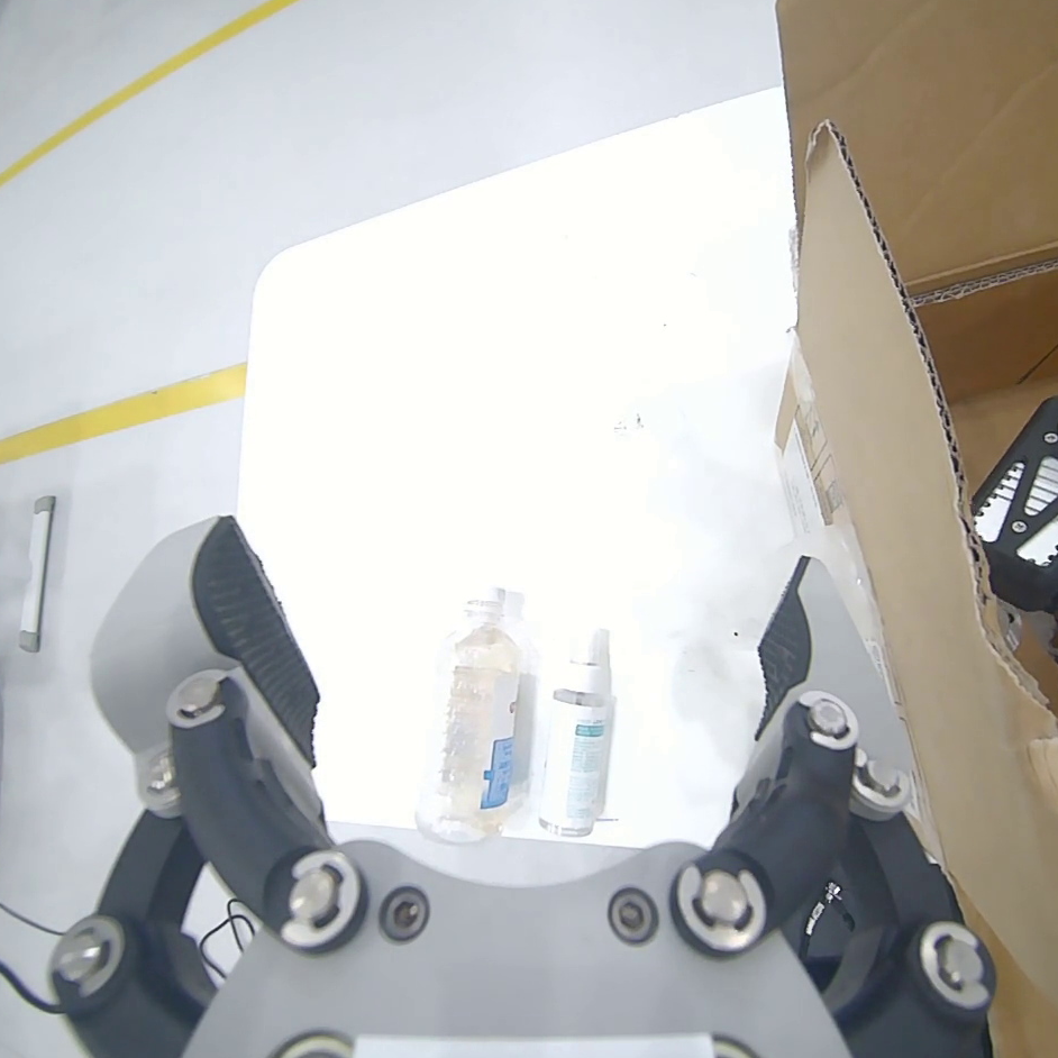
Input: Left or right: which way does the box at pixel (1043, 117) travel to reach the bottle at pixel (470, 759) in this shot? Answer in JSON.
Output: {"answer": "left"}
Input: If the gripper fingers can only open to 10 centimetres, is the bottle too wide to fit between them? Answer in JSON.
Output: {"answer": false}
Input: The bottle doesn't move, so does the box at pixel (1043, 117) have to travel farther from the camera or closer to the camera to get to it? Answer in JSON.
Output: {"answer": "farther"}
